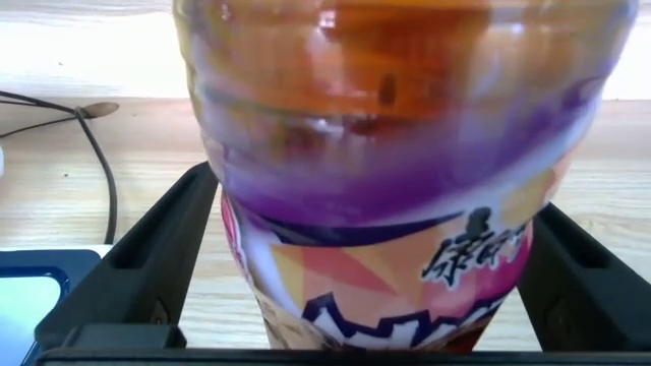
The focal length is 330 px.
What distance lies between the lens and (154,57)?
1.336 feet

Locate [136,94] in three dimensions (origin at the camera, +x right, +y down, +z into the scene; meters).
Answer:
(-0.243, -0.118, 0.433)

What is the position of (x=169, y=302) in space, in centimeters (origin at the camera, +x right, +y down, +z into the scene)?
(-3.8, 2.9, 8.3)

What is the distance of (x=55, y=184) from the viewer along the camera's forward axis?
290 millimetres

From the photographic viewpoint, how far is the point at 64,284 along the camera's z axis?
0.131m

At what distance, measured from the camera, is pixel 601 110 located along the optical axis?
15.38 inches

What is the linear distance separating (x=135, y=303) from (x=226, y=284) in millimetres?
148

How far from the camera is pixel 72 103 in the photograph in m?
0.424

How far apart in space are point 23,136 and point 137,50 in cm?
15.5

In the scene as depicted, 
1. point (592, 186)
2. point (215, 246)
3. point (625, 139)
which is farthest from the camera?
point (625, 139)

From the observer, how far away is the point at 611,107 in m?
0.397

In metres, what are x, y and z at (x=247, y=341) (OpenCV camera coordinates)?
(-0.041, 0.085, 0.181)

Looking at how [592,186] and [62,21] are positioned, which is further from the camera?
[62,21]

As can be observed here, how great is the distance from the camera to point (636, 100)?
40.9 centimetres

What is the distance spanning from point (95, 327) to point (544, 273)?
10.2 cm

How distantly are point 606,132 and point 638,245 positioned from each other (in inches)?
6.73

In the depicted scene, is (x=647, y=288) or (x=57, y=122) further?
(x=57, y=122)

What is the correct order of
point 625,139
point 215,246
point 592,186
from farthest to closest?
point 625,139 → point 592,186 → point 215,246

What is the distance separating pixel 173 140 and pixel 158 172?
0.180 ft

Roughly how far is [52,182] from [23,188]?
21 mm

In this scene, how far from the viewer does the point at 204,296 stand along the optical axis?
0.203m

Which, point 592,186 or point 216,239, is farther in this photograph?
point 592,186

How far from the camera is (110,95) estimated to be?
1.433ft
